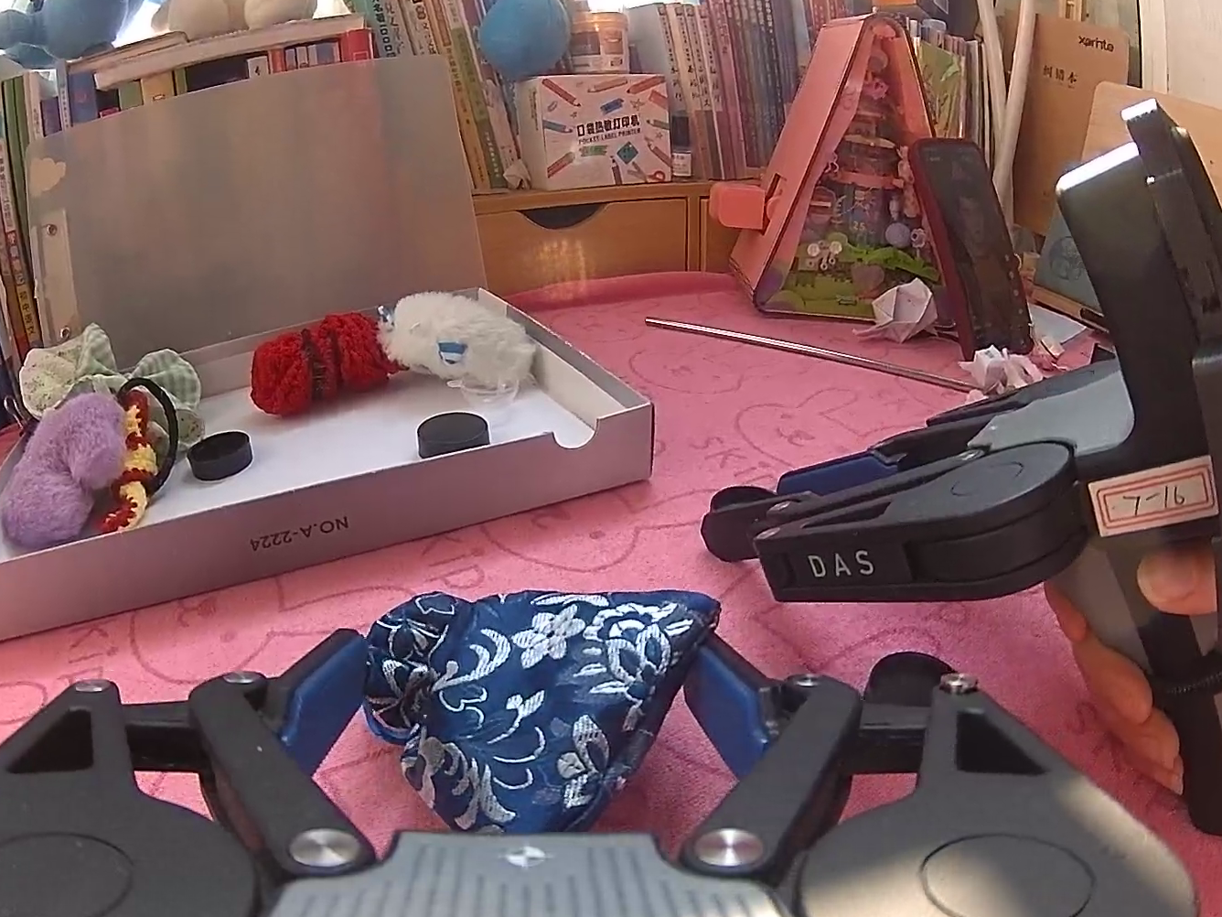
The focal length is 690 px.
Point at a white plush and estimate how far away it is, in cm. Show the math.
Position in the image: (450, 337)
Opposite edges: (381, 321), (534, 355)
Span in the image = √((534 − 381)² + (355 − 321)²) = 157 px
Physical span ≈ 8.6 cm
Distance from the camera = focal length × physical span ÷ span in the image = 690 × 8.6 ÷ 157 = 37.8 cm
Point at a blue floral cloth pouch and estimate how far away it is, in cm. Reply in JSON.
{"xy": [521, 708], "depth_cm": 12.7}
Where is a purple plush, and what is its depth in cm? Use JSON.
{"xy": [74, 452], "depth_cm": 25.8}
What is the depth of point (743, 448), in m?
0.31
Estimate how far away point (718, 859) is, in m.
0.06
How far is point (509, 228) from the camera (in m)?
0.50
